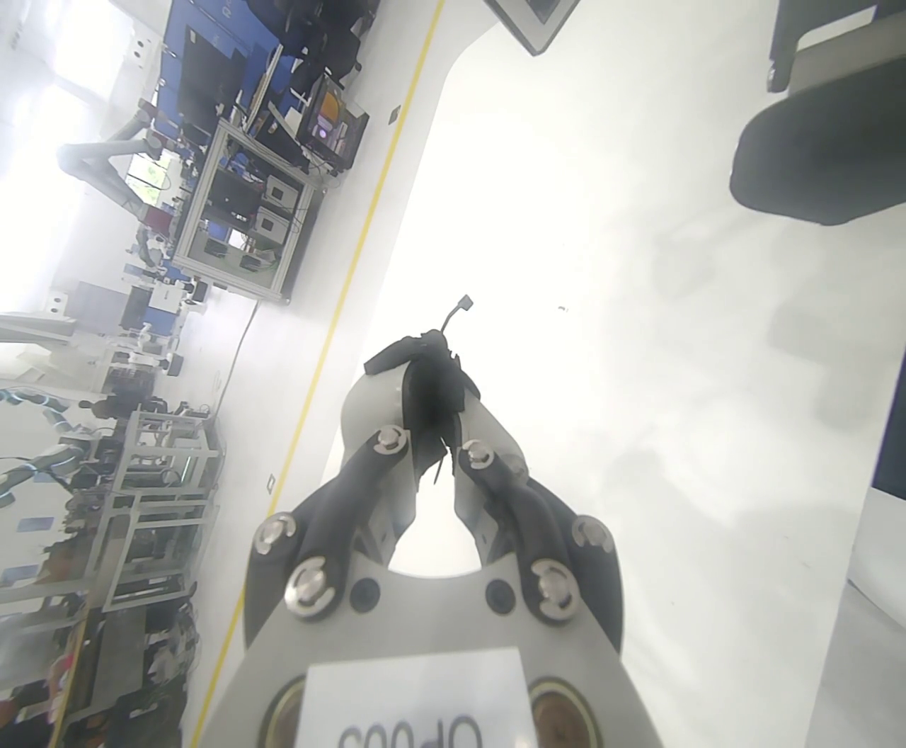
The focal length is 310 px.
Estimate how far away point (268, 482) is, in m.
2.546
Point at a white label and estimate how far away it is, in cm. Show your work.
Location: (410, 697)
Edges: (301, 697), (529, 697)
Span in the image = 529 − 301 = 228 px
Actual span ≈ 3.7 cm
Distance from the camera = focal length × actual span ÷ span in the image = 310 × 3.7 ÷ 228 = 5.0 cm
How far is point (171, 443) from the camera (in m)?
3.598
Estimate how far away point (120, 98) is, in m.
4.425
